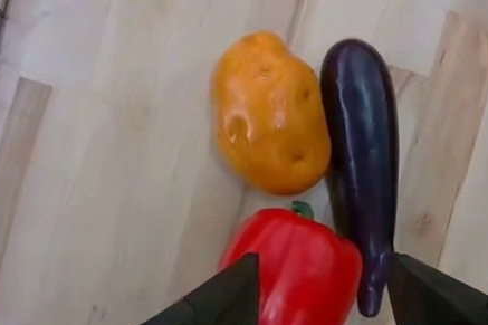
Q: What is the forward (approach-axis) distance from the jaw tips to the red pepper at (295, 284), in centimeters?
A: About 4.7 centimeters.
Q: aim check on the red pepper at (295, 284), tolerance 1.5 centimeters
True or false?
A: false
